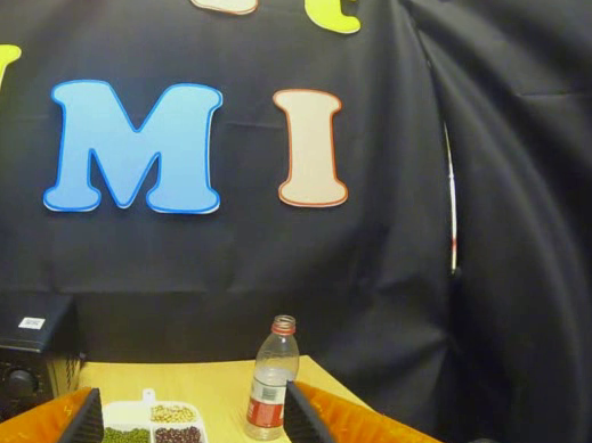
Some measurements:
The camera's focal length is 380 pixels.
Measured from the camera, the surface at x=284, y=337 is 44.3 cm away.
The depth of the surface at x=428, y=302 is 86.2 cm.
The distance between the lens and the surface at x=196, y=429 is 42.7 cm.
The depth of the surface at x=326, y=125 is 80.6 cm.
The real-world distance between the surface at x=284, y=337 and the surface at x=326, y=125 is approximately 55.1 cm.
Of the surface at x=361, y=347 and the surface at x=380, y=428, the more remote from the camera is the surface at x=361, y=347.
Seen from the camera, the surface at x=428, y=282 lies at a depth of 86.3 cm.
